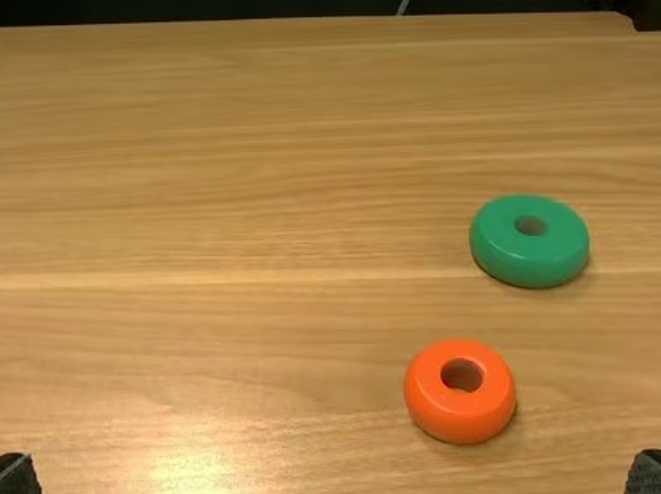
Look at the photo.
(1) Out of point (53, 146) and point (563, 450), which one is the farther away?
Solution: Point (53, 146).
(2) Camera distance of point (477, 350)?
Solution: About 248 millimeters.
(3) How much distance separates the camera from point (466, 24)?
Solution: About 560 millimeters.
